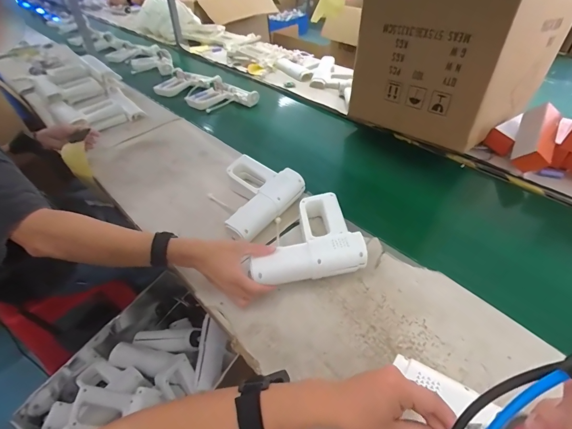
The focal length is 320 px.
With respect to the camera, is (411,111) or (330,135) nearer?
(411,111)

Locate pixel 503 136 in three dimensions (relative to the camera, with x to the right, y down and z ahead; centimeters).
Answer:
(58.7, -21.0, 85.9)

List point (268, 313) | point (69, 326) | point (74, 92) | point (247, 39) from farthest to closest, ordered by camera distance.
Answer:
point (247, 39) > point (74, 92) > point (69, 326) > point (268, 313)

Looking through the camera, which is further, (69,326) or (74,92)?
(74,92)

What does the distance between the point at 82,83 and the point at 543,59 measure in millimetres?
1552

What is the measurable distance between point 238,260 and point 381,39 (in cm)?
69.8

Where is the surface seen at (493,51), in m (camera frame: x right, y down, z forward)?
(0.440, -0.346, 0.676)

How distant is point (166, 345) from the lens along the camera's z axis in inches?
35.55

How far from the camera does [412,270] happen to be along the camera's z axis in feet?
1.946

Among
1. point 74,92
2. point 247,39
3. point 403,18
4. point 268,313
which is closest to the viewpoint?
point 268,313

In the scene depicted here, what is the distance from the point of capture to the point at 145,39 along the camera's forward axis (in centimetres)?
182.3

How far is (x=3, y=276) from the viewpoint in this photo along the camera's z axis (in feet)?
2.427

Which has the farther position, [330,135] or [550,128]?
[330,135]

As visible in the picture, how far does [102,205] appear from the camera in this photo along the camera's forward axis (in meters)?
1.093

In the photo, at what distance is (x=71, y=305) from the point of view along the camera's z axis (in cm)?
94.3

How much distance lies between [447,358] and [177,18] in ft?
7.200

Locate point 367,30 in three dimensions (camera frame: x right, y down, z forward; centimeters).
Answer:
(21.7, -48.9, 84.4)

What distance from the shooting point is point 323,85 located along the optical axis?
1.306m

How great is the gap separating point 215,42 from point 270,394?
1870 mm

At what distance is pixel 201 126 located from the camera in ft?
3.944

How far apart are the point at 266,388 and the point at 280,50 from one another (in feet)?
5.216

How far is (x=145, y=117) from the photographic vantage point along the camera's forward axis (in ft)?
3.767

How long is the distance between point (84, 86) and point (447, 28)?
125.1 centimetres
